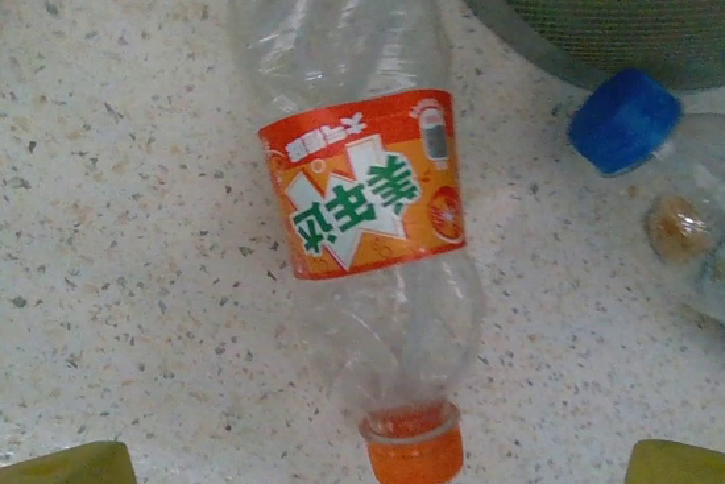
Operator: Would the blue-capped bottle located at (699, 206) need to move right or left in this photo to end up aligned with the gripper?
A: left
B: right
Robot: A: left
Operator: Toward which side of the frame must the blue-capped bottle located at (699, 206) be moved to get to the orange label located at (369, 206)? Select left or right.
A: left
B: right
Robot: A: left
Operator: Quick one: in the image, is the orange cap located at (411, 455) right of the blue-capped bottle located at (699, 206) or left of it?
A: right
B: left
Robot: B: left
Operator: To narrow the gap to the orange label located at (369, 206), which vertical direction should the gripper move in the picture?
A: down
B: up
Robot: B: up
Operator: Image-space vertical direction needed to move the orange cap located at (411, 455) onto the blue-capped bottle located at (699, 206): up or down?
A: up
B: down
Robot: A: up
